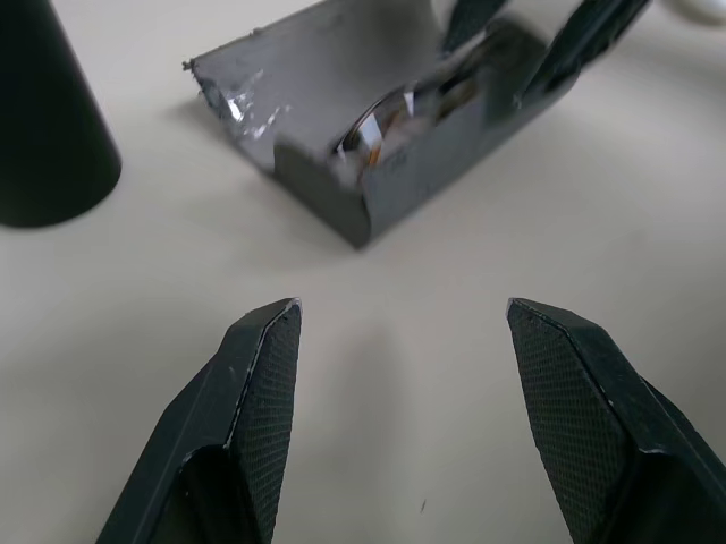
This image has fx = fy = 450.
please estimate depth for the spot at <204, 220>
Answer in a sentence. The spot at <204, 220> is at a depth of 18.6 centimeters.
Please give distance of the spot at <615, 453> from the spot at <204, 220>. Answer in a sentence. The actual distance between the spot at <615, 453> and the spot at <204, 220> is close to 16.7 centimeters.
Tell me the distance between the spot at <218, 188> and the spot at <380, 418>. Answer in a sentence. From the spot at <218, 188> to the spot at <380, 418> it is 12.5 centimeters.
depth from camera for the spot at <218, 188>
Answer in a sentence. The range from the camera to the spot at <218, 188> is 19.7 centimeters.
